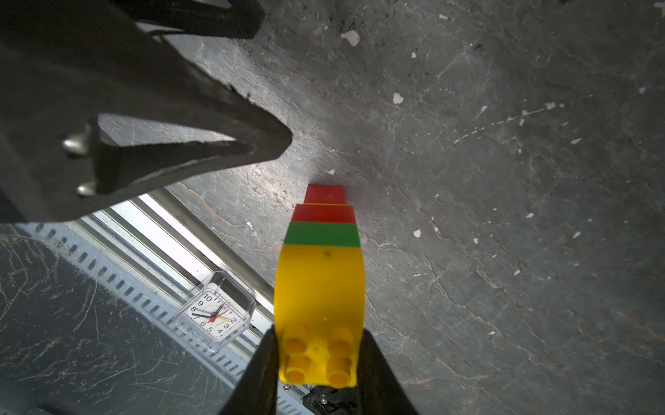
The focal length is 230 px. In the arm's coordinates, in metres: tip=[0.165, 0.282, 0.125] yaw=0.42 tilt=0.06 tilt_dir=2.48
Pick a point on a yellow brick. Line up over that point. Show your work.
Yellow brick: at (320, 286)
Going straight down, the gripper lands at: (321, 341)
Error right in the image ≈ -0.001 m
Error up in the image ≈ 0.022 m
Image right, in the arm's axes = (cos(yaw), sin(yaw)) = (cos(0.42), sin(0.42)) = (0.913, 0.408)
Image up, in the arm's axes = (-sin(yaw), cos(yaw)) = (-0.408, 0.913)
Move = error right · image right + error up · image up = -0.001 · (0.913, 0.408) + 0.022 · (-0.408, 0.913) = (-0.010, 0.020) m
New position = tip + move = (0.165, 0.282) + (-0.010, 0.020) = (0.155, 0.302) m
Distance to move = √((-0.010)² + 0.020²) = 0.022 m
Lined up already (within 0.02 m)? 0.022 ≥ 0.02, so no
